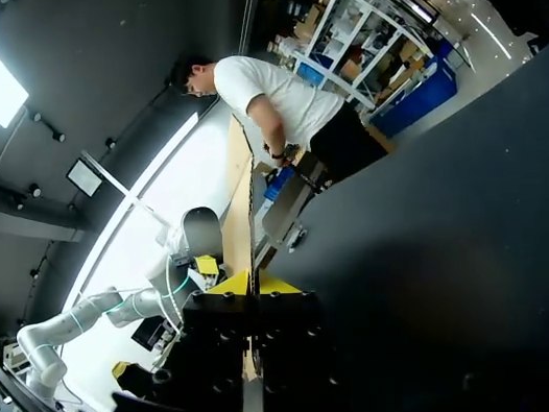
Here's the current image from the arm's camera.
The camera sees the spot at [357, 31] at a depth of 162 cm.
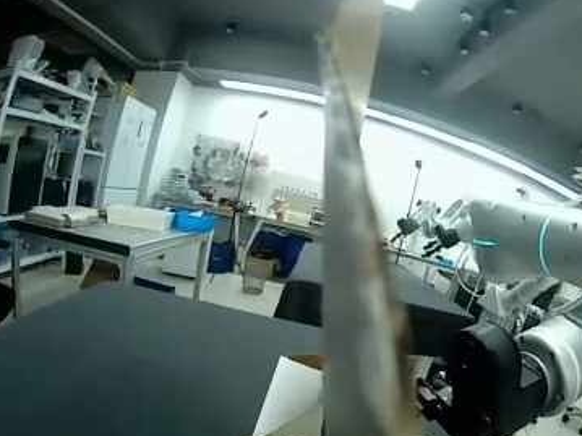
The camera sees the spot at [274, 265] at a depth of 404 cm.
